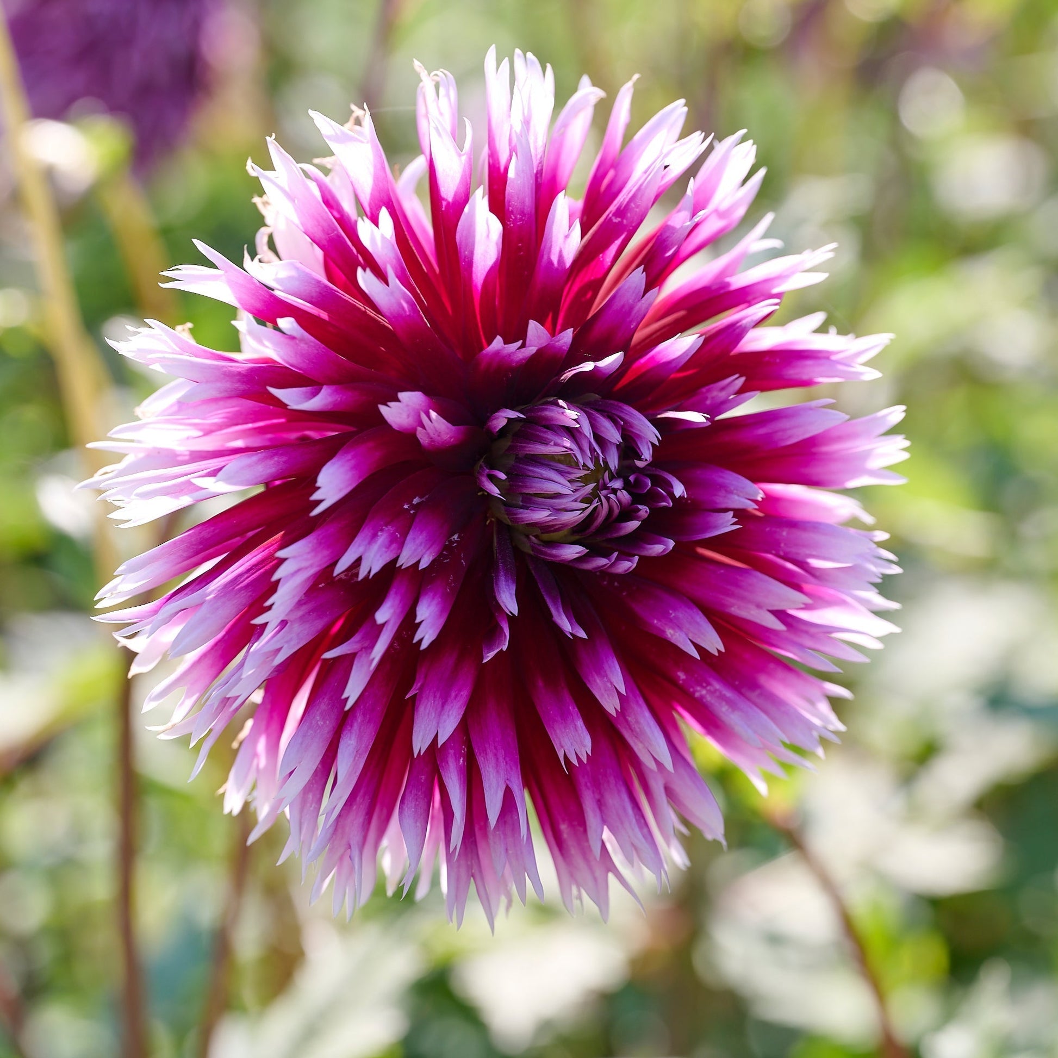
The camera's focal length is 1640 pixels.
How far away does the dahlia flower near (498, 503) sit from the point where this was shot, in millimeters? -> About 295mm
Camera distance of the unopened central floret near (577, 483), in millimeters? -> About 287mm
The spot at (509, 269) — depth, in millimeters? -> About 292mm
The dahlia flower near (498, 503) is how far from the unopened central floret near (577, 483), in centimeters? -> About 1.6cm
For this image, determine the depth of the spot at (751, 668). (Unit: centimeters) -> About 30.2cm
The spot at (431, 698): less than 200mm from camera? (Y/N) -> N
